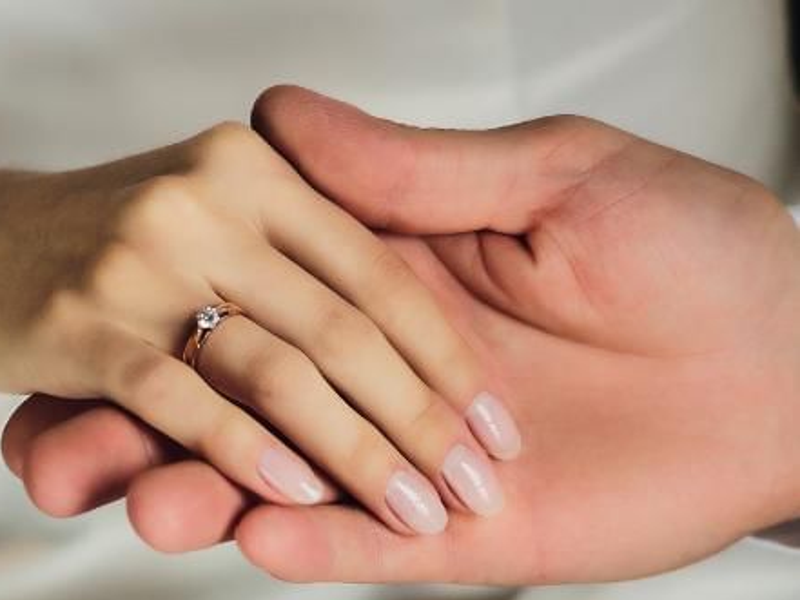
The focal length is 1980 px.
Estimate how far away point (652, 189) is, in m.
0.45
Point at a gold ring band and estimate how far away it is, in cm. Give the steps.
Position in the image: (207, 329)
Endpoints: (184, 361), (225, 303)
Apparent size = √((225 − 184)² + (361 − 303)²) = 71 px
True size ≈ 1.5 cm
Depth = focal length × true size / apparent size = 1980 × 1.5 / 71 = 41.8 cm
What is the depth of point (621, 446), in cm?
44.8
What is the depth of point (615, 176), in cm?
44.4
